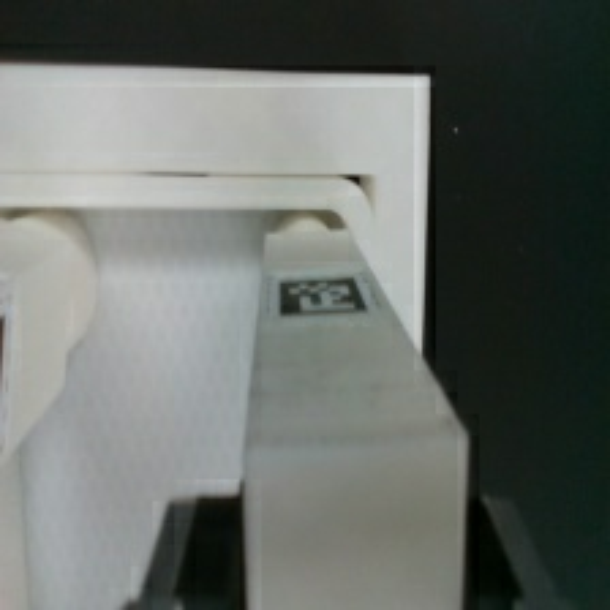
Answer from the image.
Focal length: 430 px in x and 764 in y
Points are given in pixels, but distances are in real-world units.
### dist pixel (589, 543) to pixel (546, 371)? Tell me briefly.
roughly 0.061 meters

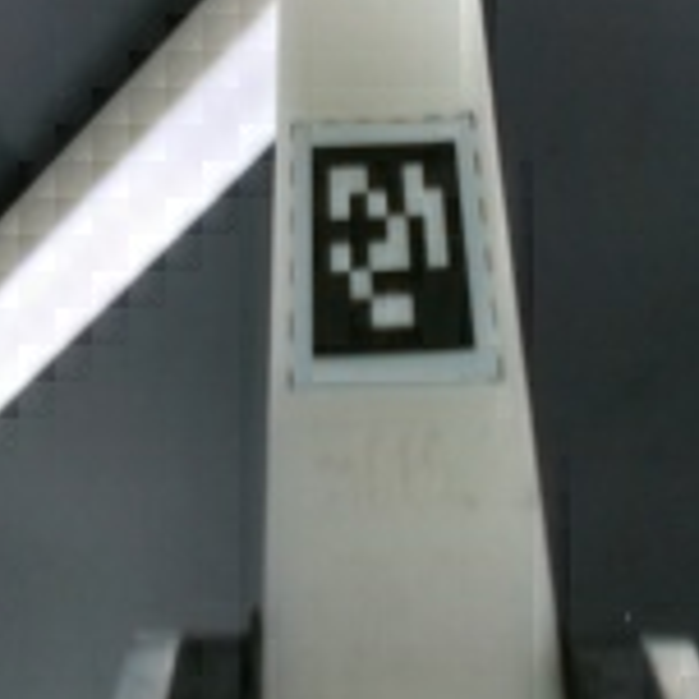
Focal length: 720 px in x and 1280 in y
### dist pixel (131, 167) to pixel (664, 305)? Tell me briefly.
roughly 0.200 meters

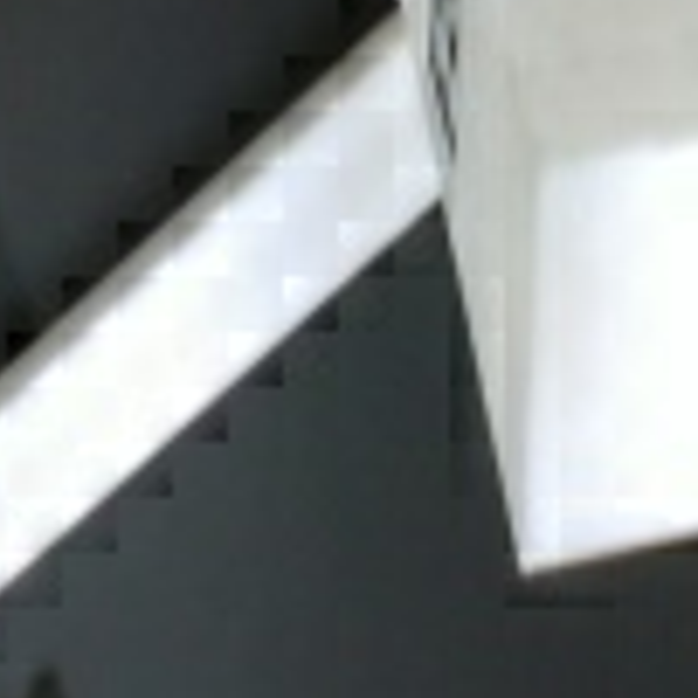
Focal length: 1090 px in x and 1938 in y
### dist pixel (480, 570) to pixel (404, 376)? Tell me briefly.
roughly 0.035 meters

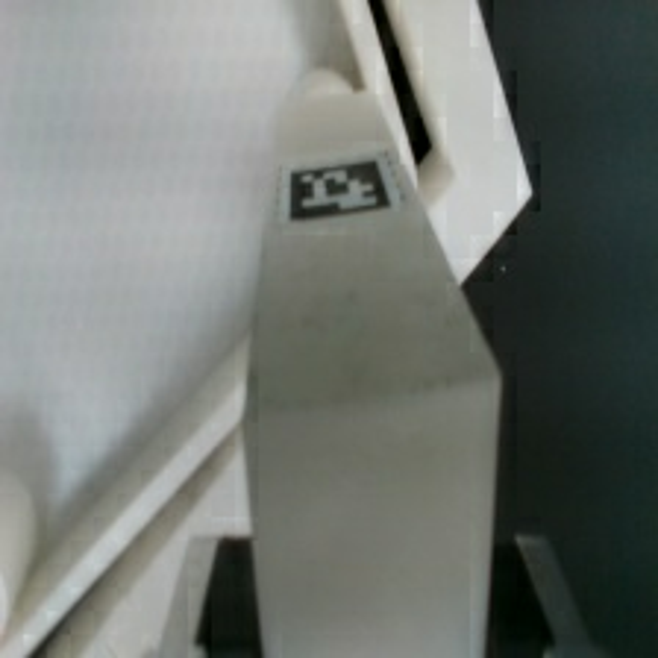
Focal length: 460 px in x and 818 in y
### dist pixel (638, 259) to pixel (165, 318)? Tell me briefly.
roughly 0.196 meters

